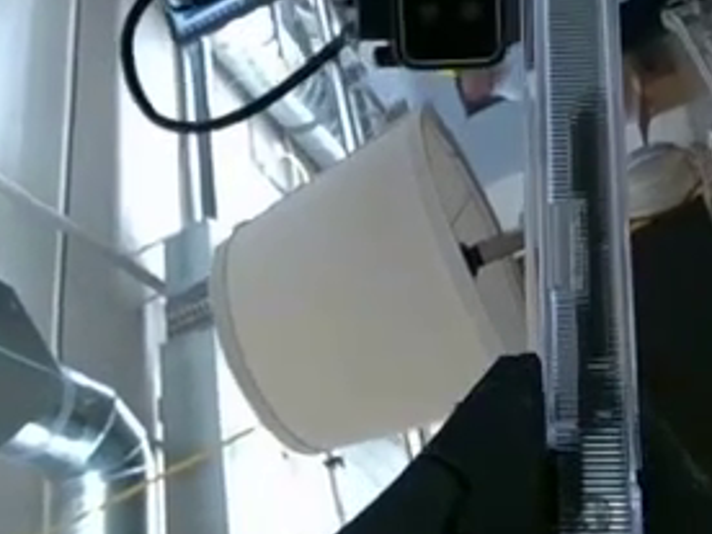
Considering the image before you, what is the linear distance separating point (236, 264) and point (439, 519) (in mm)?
635

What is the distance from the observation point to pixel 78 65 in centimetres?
372.1

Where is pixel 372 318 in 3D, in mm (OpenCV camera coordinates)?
(14, 37, 623)

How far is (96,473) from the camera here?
2815 millimetres

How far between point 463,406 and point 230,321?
59.7cm

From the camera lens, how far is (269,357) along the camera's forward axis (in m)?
0.659

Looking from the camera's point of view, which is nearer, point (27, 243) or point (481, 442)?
point (481, 442)

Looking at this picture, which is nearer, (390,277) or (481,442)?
(481,442)

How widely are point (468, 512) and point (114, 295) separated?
3523mm

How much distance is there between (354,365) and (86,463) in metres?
2.289

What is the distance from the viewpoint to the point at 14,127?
127.87 inches

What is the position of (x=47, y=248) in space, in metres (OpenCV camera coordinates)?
(-1.086, -0.070, 3.208)

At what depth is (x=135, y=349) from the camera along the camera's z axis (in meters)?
3.470

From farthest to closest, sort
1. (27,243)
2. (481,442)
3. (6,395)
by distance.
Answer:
(27,243)
(6,395)
(481,442)

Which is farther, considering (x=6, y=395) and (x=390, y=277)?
(x=6, y=395)

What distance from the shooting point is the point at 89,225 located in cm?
344.3

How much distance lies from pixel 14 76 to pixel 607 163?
357.1cm

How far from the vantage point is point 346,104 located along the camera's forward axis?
168.96 inches

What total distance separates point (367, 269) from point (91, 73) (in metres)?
3.448

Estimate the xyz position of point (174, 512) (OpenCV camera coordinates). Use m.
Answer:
(-0.638, 0.882, 3.204)

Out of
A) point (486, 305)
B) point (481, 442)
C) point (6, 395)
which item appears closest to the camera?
point (481, 442)

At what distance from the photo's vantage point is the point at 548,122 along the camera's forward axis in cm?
9.3

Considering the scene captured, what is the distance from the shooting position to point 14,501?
2806mm
